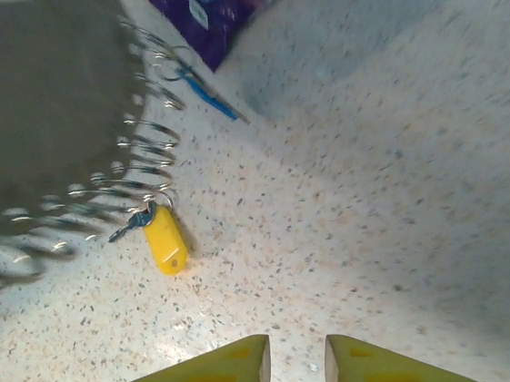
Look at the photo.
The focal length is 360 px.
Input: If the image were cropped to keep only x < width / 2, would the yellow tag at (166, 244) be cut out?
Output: no
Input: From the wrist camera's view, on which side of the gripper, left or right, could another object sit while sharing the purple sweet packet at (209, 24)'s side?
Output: left
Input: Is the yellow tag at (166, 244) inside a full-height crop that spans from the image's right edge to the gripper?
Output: no
